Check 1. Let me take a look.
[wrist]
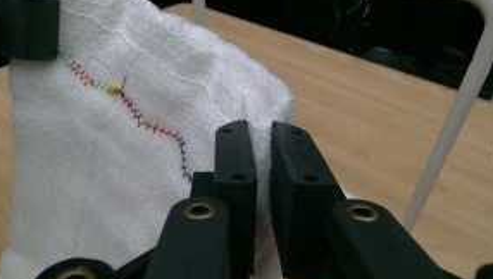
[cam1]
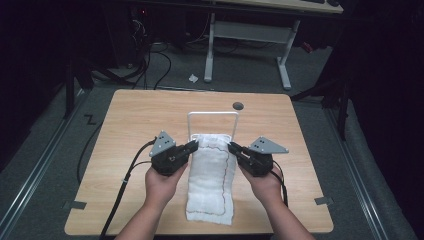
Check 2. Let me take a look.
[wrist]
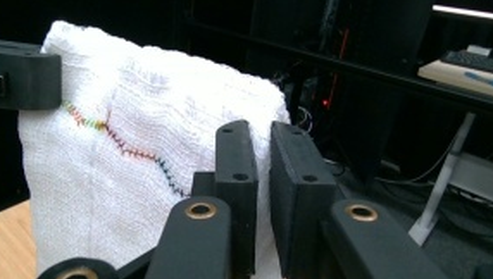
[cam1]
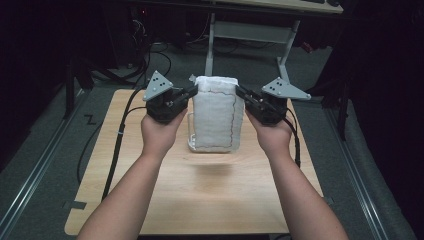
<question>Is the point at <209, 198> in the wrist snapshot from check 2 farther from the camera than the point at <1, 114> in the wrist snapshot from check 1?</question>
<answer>no</answer>
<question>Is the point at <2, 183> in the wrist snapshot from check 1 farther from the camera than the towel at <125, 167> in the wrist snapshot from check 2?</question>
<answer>yes</answer>
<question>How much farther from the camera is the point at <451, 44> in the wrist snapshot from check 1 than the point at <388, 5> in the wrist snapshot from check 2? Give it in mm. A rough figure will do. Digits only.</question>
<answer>381</answer>
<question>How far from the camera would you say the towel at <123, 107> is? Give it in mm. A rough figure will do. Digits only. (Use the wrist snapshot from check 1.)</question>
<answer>142</answer>
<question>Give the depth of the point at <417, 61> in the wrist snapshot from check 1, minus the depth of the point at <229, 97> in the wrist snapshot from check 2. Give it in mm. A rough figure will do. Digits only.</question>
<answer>1492</answer>
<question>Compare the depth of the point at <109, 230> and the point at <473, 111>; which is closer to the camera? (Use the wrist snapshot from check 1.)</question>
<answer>point at <109, 230></answer>
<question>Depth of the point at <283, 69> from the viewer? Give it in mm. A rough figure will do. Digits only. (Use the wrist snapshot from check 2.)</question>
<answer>1648</answer>
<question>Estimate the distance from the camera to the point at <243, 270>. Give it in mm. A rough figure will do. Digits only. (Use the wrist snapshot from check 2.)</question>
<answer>82</answer>
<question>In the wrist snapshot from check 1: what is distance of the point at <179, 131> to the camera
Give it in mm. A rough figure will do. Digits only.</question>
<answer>125</answer>
